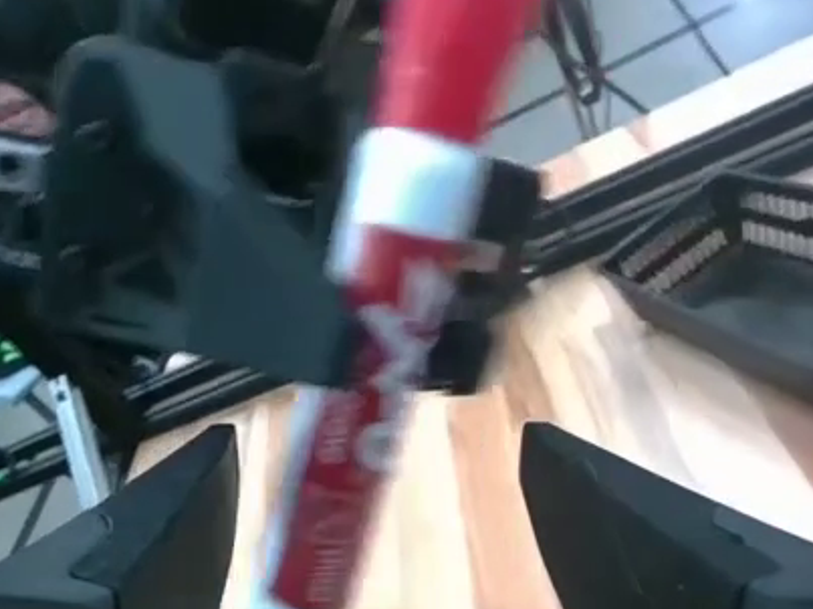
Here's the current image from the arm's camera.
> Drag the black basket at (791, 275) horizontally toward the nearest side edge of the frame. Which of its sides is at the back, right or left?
left
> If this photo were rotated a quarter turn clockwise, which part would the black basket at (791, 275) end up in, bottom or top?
bottom
